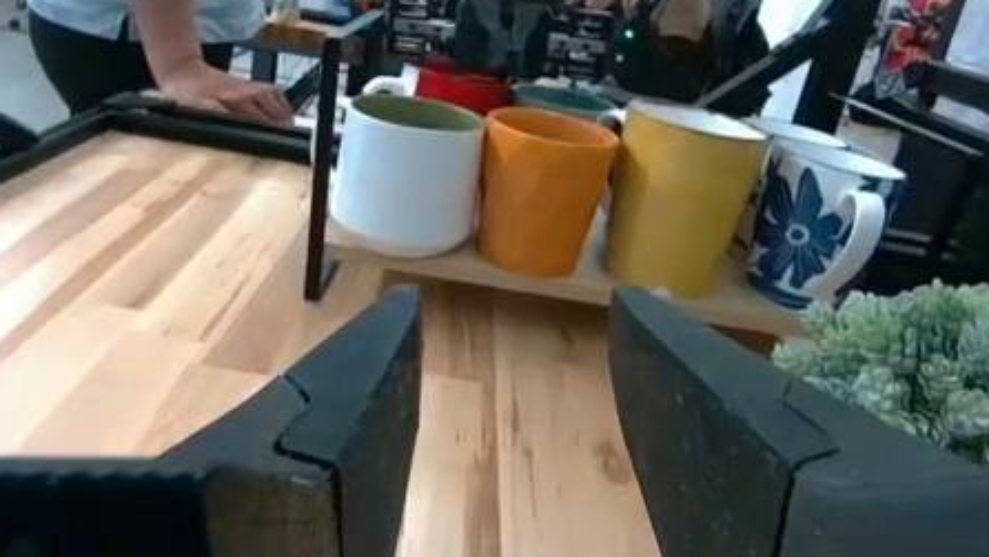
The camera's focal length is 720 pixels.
Question: The flowered mug located at column 832, row 189 stays where it is. Does the red mug located at column 466, row 89 need to move up or down in the image to get there?
[1] down
[2] up
Answer: 1

Question: Give the horizontal direction the flowered mug located at column 832, row 189 has to move in to be centred in the image.
[1] right
[2] left
Answer: 2

Question: The orange mug located at column 551, row 152 is the goal: which vertical direction on screen gets the wooden board located at column 72, row 318 there?
[1] down
[2] up
Answer: 2

